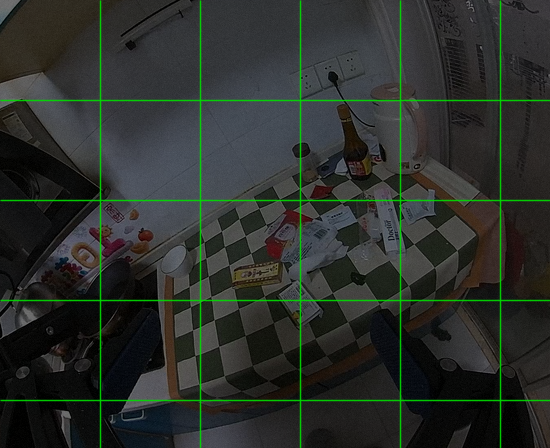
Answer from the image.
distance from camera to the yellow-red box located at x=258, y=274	25.6 in
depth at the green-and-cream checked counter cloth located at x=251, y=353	20.2 in
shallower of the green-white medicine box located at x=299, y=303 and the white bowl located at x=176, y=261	the green-white medicine box
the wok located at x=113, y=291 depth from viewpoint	31.5 in
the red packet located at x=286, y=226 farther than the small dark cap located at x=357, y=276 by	8.2 in
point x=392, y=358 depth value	3.4 in
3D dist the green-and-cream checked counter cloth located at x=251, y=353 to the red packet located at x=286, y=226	14.3 in
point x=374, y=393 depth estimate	34.7 in
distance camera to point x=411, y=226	21.4 in
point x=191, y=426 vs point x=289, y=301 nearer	point x=289, y=301
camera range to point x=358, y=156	26.6 in
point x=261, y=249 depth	28.3 in
